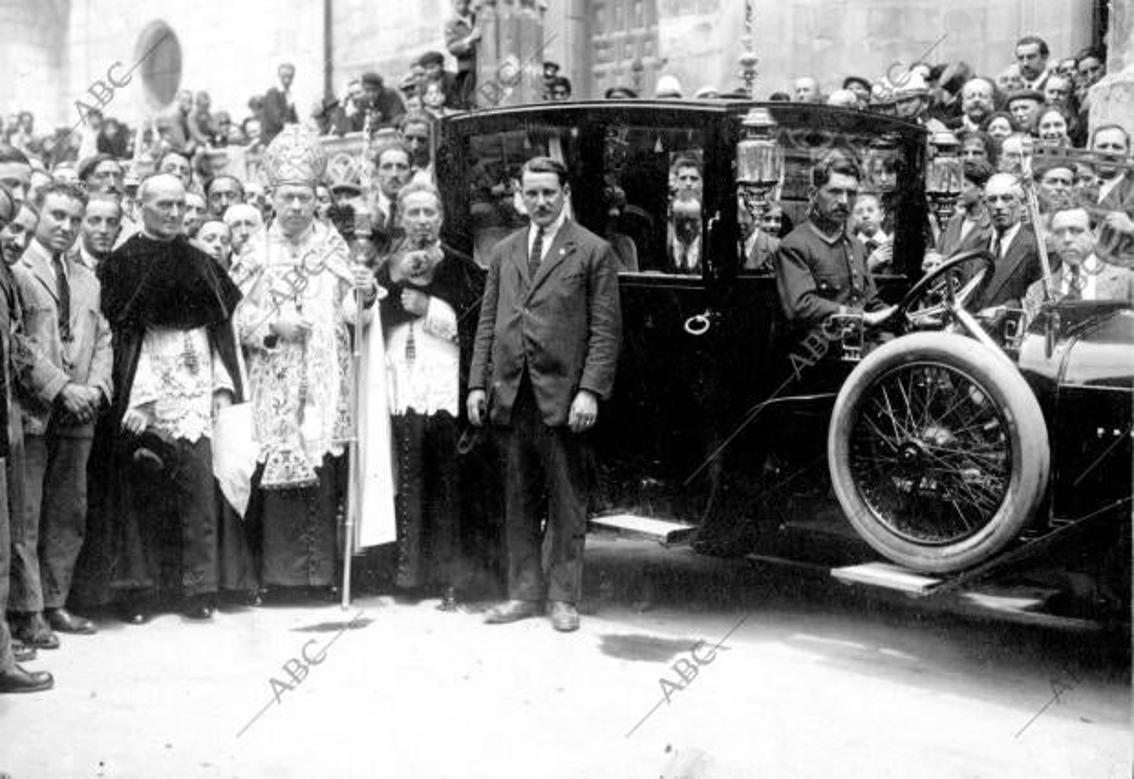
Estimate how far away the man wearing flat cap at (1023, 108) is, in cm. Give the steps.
Edge pixels: (1025, 89), (1025, 132)
Real span ≈ 28.6 cm
Span in pixels = 132 - 89 = 43 px
Focal length ≈ 1360 px
Distance = focal length * real span / span in pixels = 1360 * 28.6 / 43 = 904.6 cm
